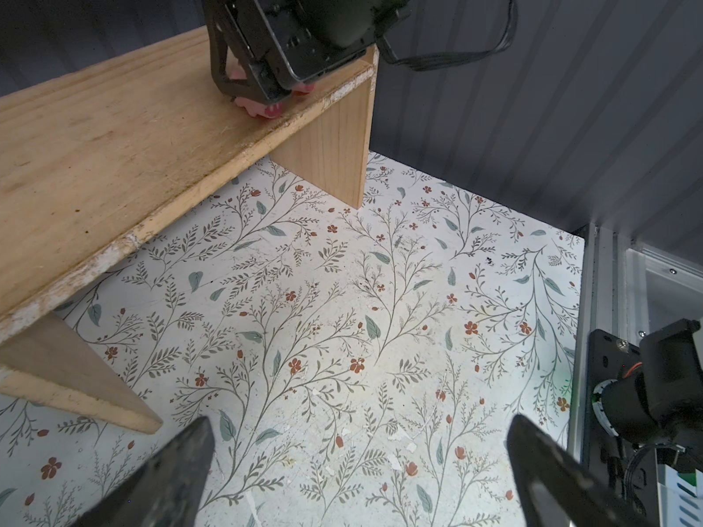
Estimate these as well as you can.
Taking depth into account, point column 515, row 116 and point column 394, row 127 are 218 millimeters apart.
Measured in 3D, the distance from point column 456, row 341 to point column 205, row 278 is 351 millimeters.
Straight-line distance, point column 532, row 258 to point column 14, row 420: 677 millimeters.
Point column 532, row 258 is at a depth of 470 millimeters.
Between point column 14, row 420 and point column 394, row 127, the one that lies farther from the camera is point column 394, row 127.
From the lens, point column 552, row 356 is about 383 millimeters away.
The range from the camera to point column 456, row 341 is 388 millimeters.
